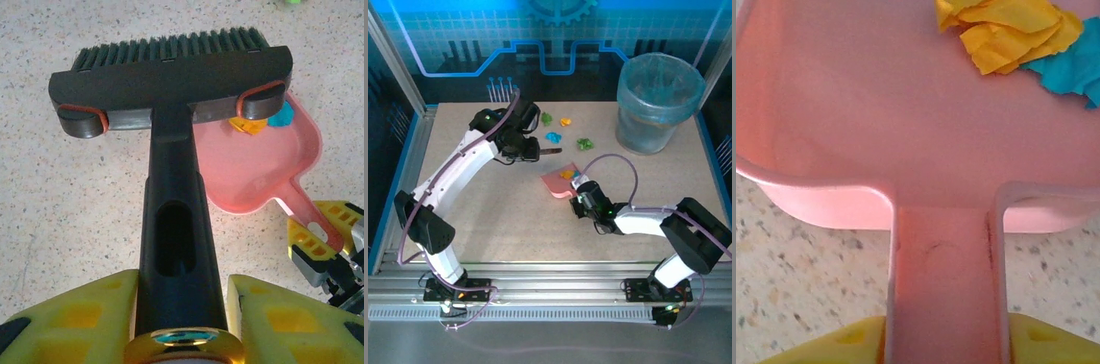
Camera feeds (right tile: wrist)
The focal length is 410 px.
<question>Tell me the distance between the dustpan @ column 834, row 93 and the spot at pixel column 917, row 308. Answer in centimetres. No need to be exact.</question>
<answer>Around 10cm, point to point.</answer>
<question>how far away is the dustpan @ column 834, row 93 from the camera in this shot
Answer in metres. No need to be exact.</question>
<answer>Depth: 0.15m.</answer>
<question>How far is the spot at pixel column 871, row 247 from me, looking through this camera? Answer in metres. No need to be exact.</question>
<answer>The depth is 0.14m.</answer>
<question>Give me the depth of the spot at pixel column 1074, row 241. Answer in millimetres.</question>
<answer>It's roughly 133mm from the lens.</answer>
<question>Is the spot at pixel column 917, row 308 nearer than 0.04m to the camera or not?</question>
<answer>No.</answer>
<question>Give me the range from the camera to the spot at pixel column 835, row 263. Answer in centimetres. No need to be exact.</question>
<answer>Looks like 13cm.</answer>
